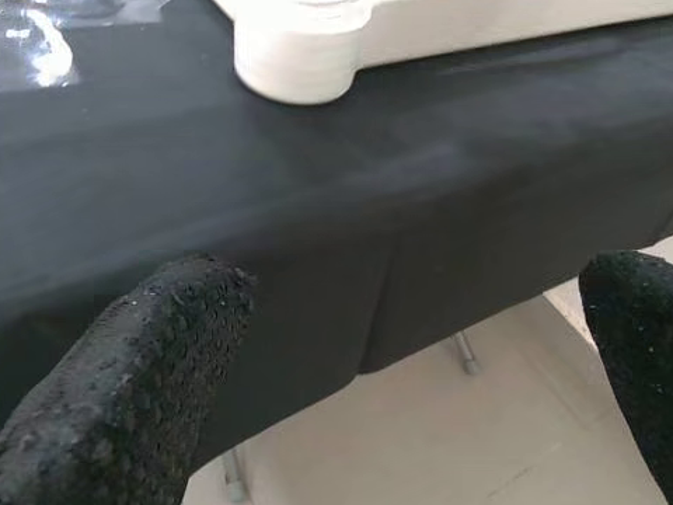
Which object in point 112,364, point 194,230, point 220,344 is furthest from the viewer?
point 194,230

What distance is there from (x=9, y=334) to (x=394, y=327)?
16.3 cm

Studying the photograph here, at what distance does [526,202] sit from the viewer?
260 millimetres

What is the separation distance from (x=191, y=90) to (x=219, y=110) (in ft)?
0.056

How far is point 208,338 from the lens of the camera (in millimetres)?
85

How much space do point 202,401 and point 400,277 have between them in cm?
17.0

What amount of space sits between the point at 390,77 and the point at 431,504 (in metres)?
0.725

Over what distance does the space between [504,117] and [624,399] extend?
0.203 m

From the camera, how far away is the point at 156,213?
0.191 m

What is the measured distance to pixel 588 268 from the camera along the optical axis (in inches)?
3.83

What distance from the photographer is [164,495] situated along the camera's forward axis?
0.071 metres

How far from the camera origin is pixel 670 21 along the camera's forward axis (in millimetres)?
385

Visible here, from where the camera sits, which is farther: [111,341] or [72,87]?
[72,87]

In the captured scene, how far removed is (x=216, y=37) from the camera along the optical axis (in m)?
0.269

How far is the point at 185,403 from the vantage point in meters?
0.077

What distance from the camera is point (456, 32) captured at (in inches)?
11.28

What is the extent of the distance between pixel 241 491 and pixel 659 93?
0.732 m

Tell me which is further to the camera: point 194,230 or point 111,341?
point 194,230

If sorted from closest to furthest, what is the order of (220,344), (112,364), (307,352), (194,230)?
1. (112,364)
2. (220,344)
3. (194,230)
4. (307,352)

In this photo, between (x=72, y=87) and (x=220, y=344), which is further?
(x=72, y=87)

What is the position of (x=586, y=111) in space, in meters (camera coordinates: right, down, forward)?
(0.129, -0.073, 0.282)

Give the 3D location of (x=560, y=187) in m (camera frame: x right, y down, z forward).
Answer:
(0.108, -0.031, 0.266)

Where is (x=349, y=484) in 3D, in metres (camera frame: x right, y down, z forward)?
(0.020, 0.335, 0.831)
